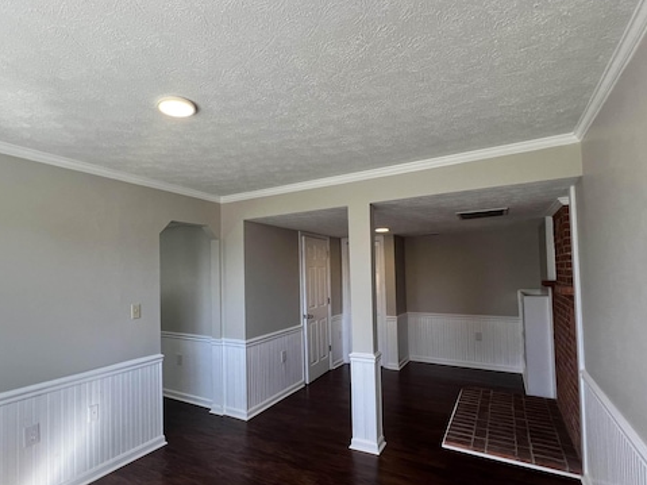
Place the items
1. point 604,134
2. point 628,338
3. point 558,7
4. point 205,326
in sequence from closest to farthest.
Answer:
point 558,7, point 628,338, point 604,134, point 205,326

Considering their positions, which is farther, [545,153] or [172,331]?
[172,331]

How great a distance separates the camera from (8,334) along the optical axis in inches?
78.0

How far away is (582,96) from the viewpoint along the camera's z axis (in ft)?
6.27

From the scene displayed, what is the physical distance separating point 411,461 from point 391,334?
8.92 ft

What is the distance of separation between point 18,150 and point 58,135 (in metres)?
0.42

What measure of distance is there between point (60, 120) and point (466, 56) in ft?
6.52

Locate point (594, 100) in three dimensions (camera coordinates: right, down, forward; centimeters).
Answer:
(131, -68, 192)

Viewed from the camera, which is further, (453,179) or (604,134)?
(453,179)

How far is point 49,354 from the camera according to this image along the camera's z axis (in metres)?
2.18

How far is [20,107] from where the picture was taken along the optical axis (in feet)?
5.33

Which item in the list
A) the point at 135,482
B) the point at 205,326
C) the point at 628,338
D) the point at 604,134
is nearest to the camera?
the point at 628,338

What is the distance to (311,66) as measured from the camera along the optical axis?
1475 millimetres

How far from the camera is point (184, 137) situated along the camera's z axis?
209 cm

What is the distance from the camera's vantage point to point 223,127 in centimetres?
198

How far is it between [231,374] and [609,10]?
3700 mm

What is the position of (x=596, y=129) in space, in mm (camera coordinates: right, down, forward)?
(1400, -579, 2038)

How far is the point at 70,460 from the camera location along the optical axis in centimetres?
224

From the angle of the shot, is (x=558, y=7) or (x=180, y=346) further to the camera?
(x=180, y=346)

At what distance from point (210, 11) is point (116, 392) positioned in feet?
9.00

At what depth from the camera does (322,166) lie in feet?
9.27

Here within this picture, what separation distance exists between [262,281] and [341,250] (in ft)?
7.30

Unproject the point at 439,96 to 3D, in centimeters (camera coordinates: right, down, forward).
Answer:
(54, -69, 181)
